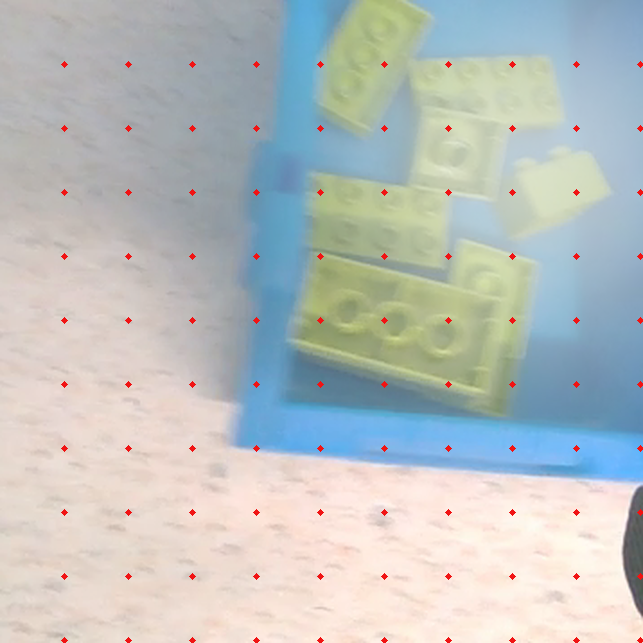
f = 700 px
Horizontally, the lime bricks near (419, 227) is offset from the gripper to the right.
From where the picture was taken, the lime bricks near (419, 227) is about 276 mm away.
